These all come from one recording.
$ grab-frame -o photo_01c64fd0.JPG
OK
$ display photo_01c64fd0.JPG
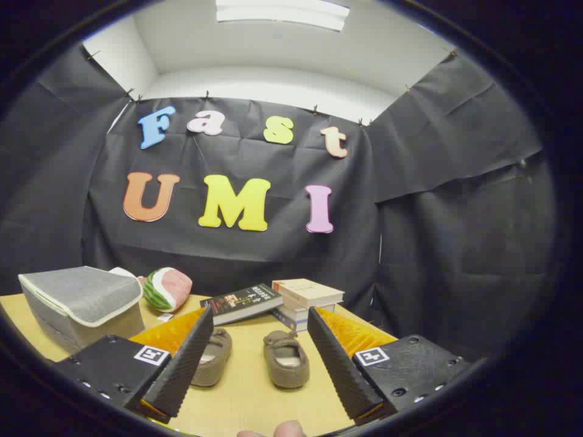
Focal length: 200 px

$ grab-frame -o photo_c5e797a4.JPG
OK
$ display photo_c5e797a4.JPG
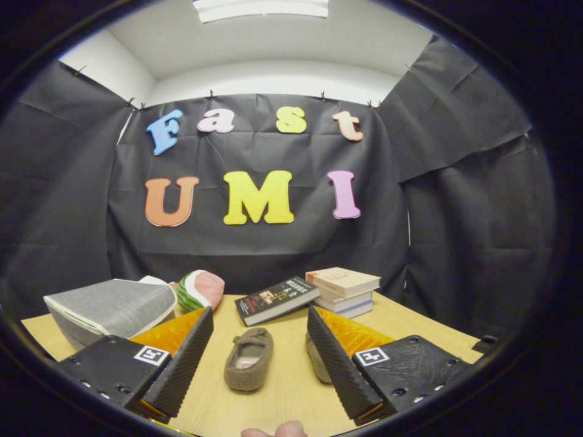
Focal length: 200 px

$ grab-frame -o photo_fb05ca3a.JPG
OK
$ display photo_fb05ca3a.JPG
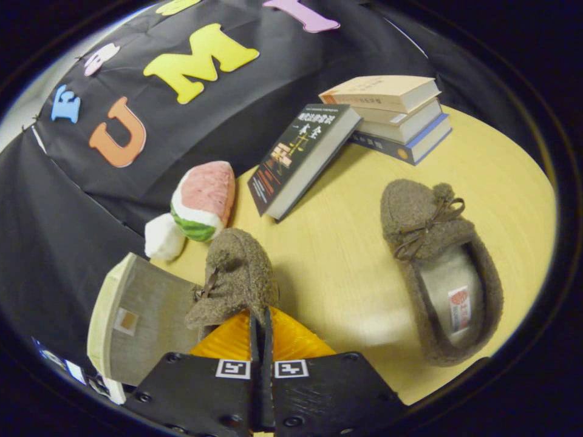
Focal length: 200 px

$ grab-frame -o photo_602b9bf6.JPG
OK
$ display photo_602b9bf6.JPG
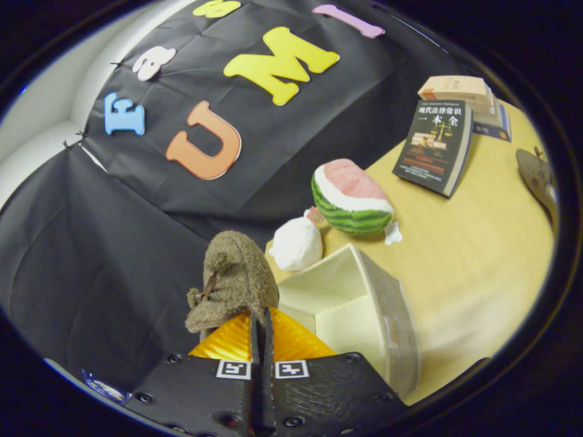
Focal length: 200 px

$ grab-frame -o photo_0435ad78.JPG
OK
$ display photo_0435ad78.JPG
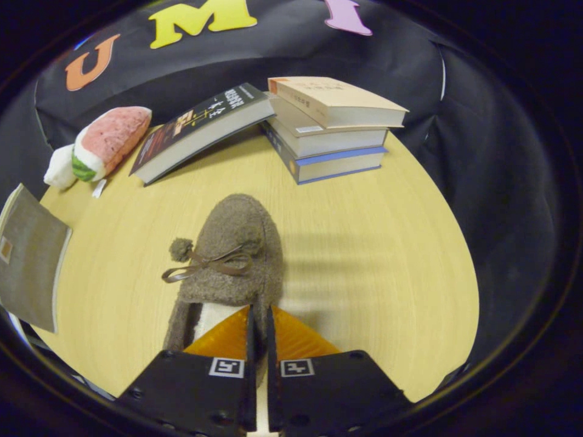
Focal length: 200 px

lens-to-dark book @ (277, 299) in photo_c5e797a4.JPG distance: 56 cm.
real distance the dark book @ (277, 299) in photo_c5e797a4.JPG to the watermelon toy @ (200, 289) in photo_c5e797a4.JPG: 25 cm.
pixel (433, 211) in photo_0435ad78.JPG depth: 24 cm.
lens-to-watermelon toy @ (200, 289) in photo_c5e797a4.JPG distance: 54 cm.
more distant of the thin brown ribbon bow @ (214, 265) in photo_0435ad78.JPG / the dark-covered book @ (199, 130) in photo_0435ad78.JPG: The dark-covered book.
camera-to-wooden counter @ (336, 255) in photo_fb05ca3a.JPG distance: 25 cm.
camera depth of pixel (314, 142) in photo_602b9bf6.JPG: 66 cm.
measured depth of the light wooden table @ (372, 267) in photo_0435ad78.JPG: 19 cm.
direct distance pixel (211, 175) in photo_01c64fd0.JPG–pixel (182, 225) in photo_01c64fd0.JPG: 34 cm.
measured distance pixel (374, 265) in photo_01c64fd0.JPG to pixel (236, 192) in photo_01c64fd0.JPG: 92 cm.
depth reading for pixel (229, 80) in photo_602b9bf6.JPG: 52 cm.
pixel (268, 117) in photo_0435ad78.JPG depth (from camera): 25 cm.
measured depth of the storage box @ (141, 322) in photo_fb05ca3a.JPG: 18 cm.
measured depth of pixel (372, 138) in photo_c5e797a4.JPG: 107 cm.
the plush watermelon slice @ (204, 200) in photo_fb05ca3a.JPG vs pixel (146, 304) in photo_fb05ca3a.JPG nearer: Pixel (146, 304) in photo_fb05ca3a.JPG.
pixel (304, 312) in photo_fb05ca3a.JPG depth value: 22 cm.
